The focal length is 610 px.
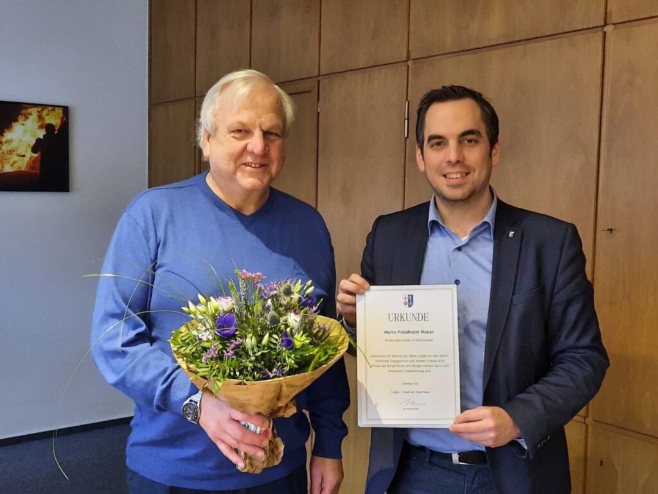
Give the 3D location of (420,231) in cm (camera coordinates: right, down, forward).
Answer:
(26, -5, 175)

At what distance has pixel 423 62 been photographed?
3088mm

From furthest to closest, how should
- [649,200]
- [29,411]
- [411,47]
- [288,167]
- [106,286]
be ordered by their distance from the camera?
[29,411] > [288,167] > [411,47] > [649,200] > [106,286]

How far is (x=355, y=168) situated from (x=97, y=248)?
2.58 metres

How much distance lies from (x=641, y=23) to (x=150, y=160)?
3.92m

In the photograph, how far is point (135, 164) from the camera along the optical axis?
16.8ft

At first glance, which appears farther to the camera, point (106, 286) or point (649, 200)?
point (649, 200)

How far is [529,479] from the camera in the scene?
156 cm

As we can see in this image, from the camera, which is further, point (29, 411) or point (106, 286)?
point (29, 411)

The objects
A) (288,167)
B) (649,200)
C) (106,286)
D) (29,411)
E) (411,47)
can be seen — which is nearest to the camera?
(106,286)

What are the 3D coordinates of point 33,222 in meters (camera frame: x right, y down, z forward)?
(-2.26, -0.18, 4.66)

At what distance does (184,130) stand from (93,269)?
56.2 inches

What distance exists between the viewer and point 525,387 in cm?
158

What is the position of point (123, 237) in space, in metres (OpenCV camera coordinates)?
(-0.53, -0.02, 1.58)

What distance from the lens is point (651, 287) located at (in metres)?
2.29

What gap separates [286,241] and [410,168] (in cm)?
158

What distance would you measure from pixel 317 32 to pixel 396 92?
78cm

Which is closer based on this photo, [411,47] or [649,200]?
[649,200]

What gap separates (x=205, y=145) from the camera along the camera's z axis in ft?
5.61

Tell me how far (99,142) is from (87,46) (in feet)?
2.47

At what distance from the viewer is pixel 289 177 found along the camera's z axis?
3.89 metres

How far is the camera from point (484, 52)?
281cm

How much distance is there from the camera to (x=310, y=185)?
12.3 feet
